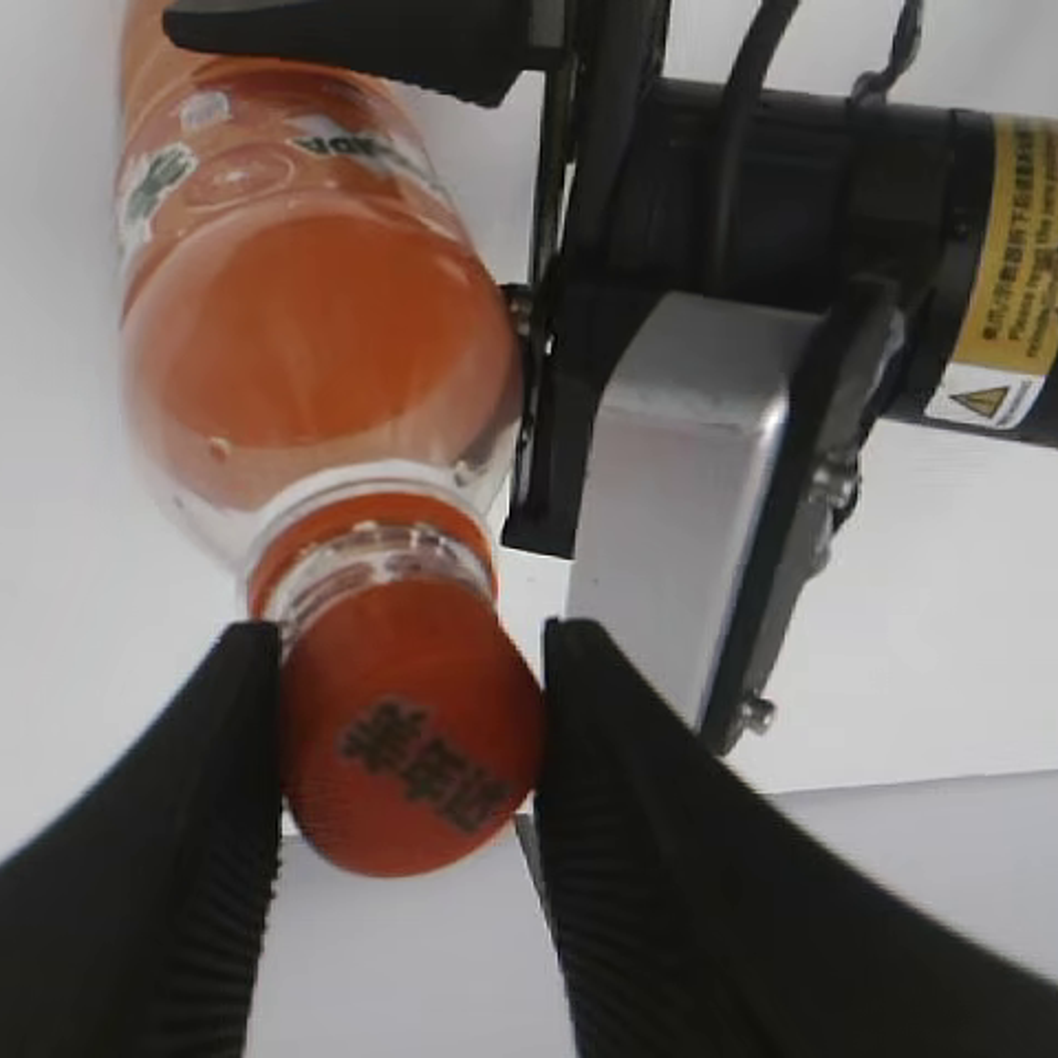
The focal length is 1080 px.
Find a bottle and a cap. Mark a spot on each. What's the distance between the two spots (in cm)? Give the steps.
Bottle: at (300, 331), depth ~ 14.1 cm
Cap: at (404, 752), depth ~ 10.8 cm
Gap in the image plane ~ 4.9 cm
Depth gap = 14.1 - 10.8 = 3.3 cm
Distance = sqrt(gap in the image plane**2 + depth gap**2) = sqrt(4.9**2 + 3.3**2) = 5.9 cm
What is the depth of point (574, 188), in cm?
17.8
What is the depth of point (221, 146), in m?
0.17
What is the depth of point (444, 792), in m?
0.11
